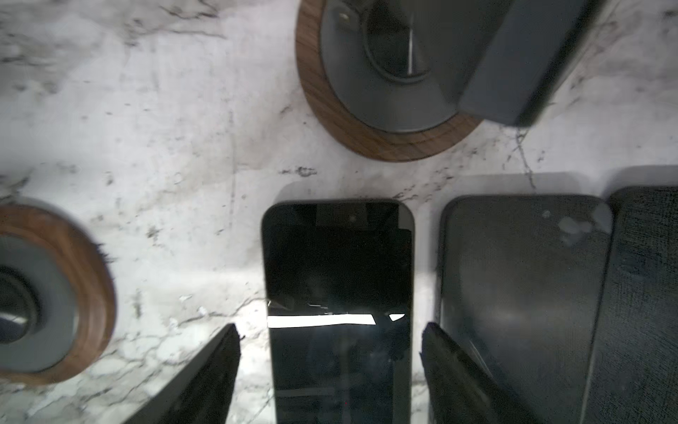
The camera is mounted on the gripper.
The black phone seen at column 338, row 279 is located 0.03 m from the end effector's fingertips.
